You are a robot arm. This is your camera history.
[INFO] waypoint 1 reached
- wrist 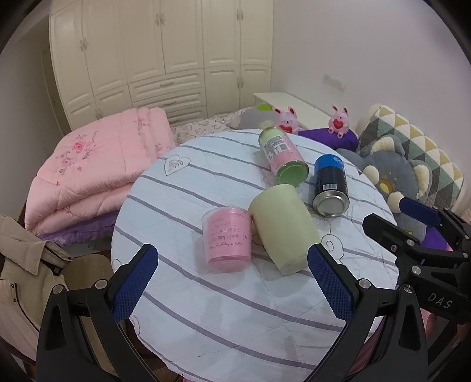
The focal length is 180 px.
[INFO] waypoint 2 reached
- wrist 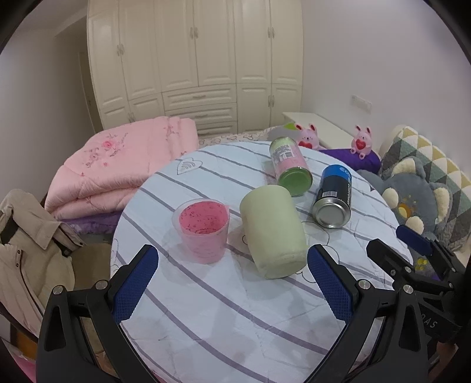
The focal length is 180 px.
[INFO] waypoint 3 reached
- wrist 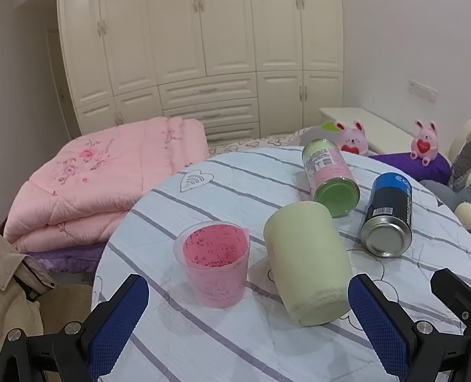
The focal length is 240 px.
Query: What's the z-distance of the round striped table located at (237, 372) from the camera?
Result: Approx. 163mm
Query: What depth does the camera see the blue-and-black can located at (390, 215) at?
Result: Approx. 224mm
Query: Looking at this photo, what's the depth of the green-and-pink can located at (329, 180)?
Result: Approx. 295mm
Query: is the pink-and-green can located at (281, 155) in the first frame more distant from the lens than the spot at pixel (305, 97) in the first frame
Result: Nope
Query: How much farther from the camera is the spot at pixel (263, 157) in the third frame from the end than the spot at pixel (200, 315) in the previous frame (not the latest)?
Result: 232mm
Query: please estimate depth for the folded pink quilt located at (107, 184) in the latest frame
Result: Approx. 799mm
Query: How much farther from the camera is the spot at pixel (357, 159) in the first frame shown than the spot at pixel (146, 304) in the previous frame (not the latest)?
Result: 538mm
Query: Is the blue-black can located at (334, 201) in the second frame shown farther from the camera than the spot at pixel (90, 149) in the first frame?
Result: Nope
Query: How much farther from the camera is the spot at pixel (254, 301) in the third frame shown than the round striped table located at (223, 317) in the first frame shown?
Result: 44mm
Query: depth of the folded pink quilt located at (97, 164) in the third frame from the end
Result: Approx. 672mm
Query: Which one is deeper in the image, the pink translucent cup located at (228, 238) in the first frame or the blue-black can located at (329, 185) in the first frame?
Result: The blue-black can
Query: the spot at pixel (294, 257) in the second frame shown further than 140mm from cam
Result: Yep
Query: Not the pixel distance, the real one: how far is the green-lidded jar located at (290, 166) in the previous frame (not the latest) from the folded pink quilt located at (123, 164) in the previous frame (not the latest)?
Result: Approx. 794mm
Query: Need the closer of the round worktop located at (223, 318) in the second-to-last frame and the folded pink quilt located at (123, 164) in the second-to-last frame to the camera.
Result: The round worktop
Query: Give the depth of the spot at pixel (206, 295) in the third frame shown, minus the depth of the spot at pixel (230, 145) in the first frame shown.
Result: -228mm
